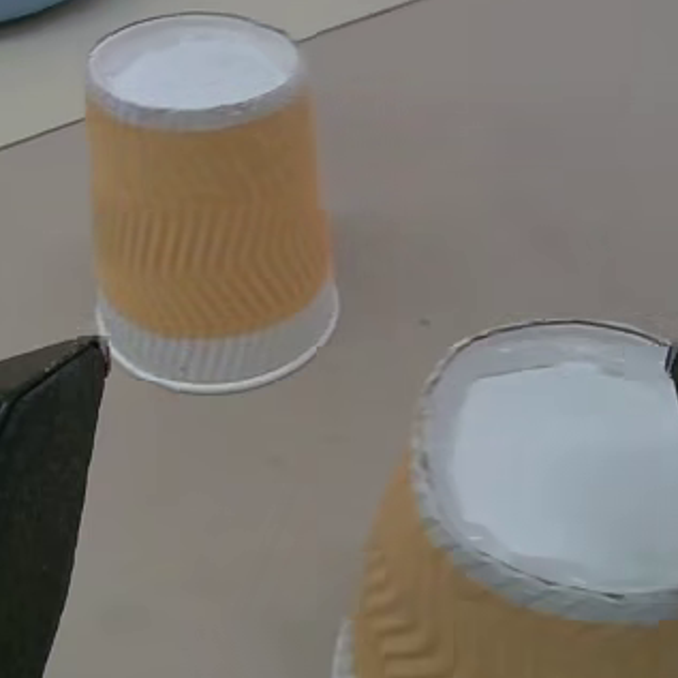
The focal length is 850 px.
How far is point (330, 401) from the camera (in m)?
0.236
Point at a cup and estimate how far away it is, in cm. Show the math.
Position in the image: (219, 300)
Opposite edges: (195, 13), (224, 390)
Size in pixels = √((224 - 195)² + (390 - 13)²) = 378 px
Physical size ≈ 10.3 cm
Distance = focal length × physical size / size in pixels = 850 × 10.3 / 378 = 23.2 cm
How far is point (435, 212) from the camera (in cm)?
29.9
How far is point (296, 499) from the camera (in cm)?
21.2
